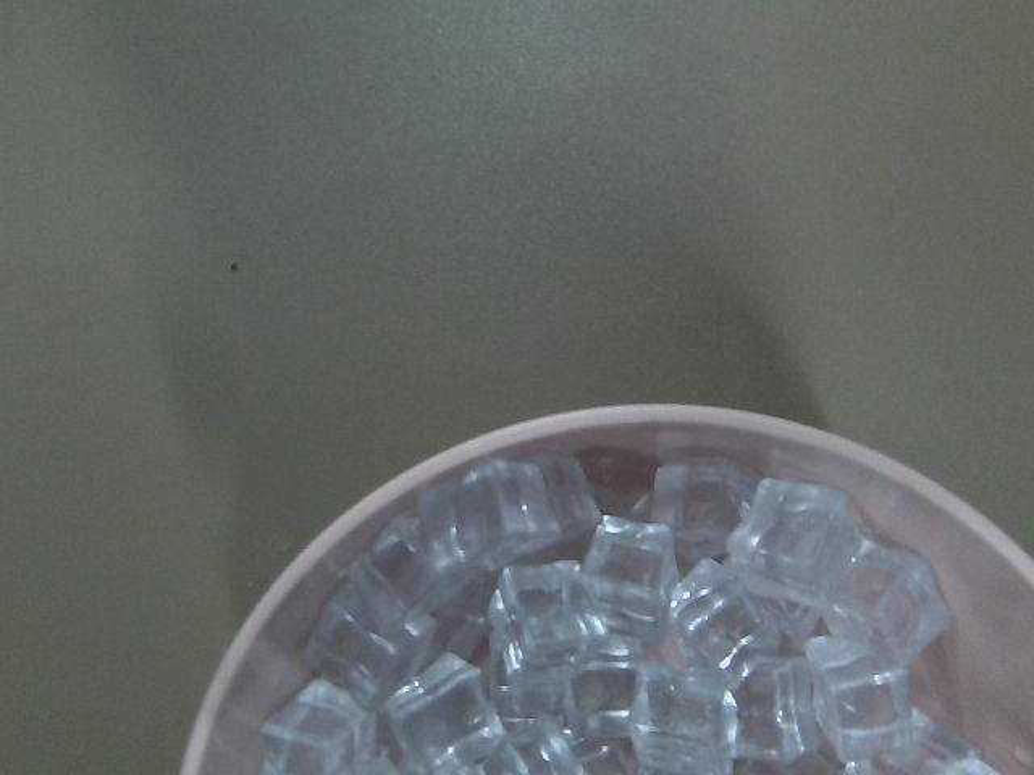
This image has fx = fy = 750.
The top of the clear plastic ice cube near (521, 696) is 5.6 cm above the table.
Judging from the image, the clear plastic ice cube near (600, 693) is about 2.7 cm long.
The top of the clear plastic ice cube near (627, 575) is 5.4 cm above the table.
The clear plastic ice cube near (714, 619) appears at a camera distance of 19.5 cm.
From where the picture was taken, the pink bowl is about 18.0 cm away.
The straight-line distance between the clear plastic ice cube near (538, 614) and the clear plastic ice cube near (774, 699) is 6.6 cm.
